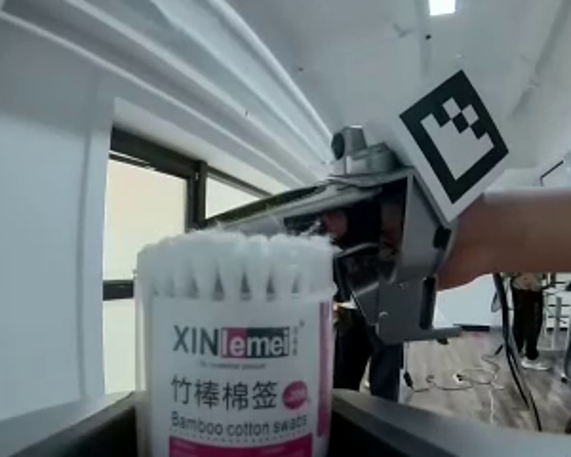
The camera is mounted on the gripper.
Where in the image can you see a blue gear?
I don't see a blue gear.
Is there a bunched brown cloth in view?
no
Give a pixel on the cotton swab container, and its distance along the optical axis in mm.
(x=236, y=381), 58mm
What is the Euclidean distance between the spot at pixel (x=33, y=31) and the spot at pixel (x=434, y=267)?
~1474mm
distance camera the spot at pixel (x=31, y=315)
~768mm
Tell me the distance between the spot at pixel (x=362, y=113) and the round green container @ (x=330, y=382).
I'd need a view that shows the round green container, and this one doesn't.
